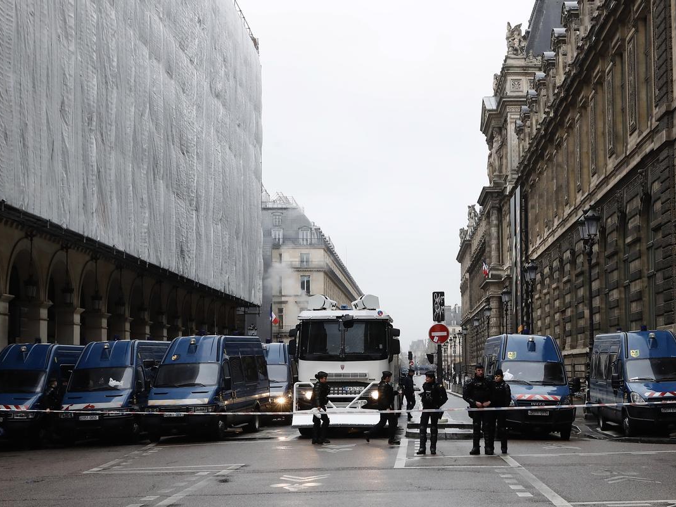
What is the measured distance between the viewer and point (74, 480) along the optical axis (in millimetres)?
16713

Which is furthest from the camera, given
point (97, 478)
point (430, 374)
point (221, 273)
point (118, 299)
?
point (221, 273)

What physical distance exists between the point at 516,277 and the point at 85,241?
4096 cm

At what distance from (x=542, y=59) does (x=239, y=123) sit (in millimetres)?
18630

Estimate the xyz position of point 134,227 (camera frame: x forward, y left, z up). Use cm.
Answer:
(3831, 739, 95)

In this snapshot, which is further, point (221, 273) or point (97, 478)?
point (221, 273)

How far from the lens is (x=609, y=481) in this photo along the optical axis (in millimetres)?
14840

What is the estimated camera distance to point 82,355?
89.8 feet

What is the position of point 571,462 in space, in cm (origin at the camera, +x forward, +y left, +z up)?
(1802, -399, -357)

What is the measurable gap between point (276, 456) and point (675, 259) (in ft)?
50.8

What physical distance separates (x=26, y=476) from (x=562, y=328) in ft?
135

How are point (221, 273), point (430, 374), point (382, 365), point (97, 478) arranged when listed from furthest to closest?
point (221, 273), point (382, 365), point (430, 374), point (97, 478)

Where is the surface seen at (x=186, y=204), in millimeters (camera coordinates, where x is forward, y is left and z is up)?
(46342, 6652, 2157)

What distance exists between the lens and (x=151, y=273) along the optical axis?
150ft

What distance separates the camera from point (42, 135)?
29084 mm

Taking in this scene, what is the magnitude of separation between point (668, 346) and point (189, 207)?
26.7m

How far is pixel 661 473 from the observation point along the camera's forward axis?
15845 millimetres

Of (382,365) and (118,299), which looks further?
(118,299)

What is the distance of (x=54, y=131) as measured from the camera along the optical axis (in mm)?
30037

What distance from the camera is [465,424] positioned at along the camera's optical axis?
89.6ft

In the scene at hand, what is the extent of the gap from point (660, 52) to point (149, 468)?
840 inches

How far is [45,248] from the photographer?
1353 inches

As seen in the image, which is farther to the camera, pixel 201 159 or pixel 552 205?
pixel 552 205
